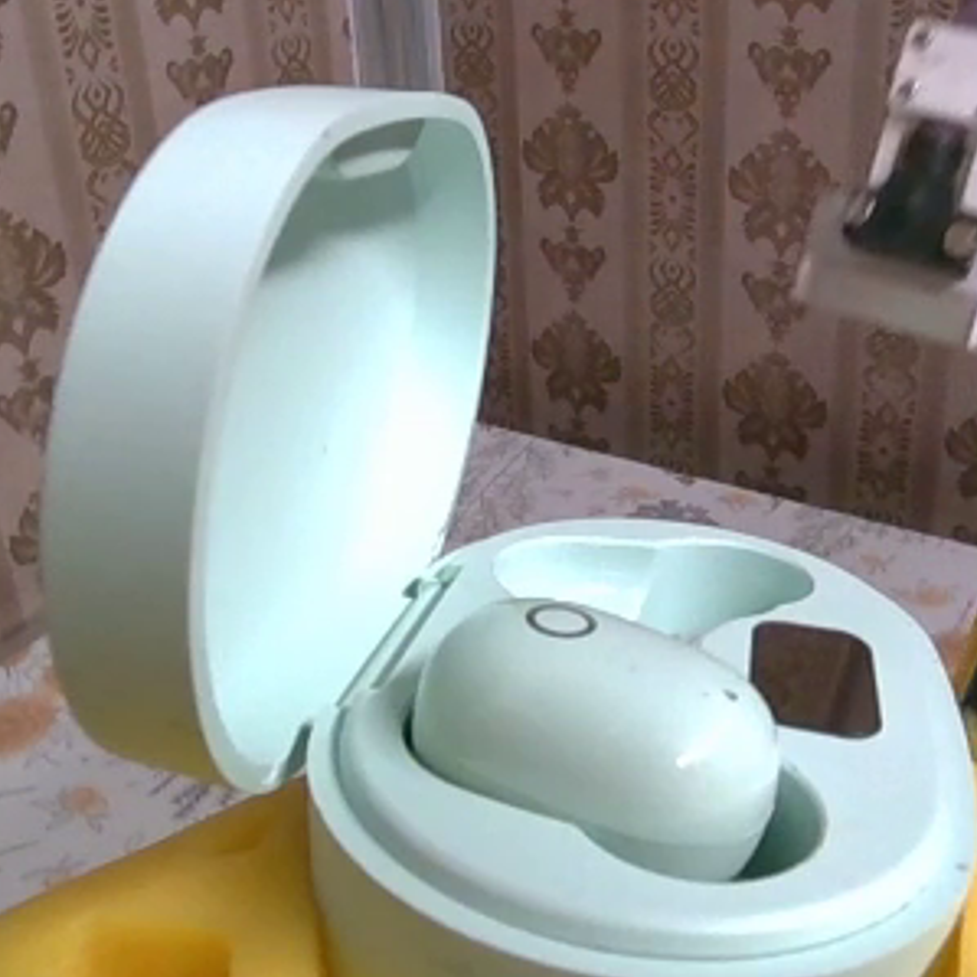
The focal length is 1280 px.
Report the depth value at the seated earbud @ (576, 713).
[A] 35 millimetres
[B] 17 millimetres
[C] 73 millimetres
C

what length is the seated earbud @ (576, 713)
[A] 22 millimetres
[B] 11 millimetres
[C] 6 millimetres
[D] 3 millimetres
A

Jaw opening for the seated earbud @ (576, 713)? (in mm)
13 millimetres.

